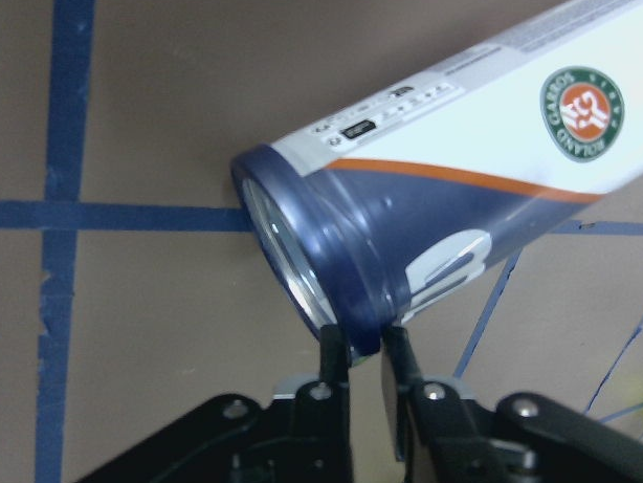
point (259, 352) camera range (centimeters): 23
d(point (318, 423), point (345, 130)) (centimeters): 8
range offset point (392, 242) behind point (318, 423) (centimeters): 4
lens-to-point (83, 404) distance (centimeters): 19
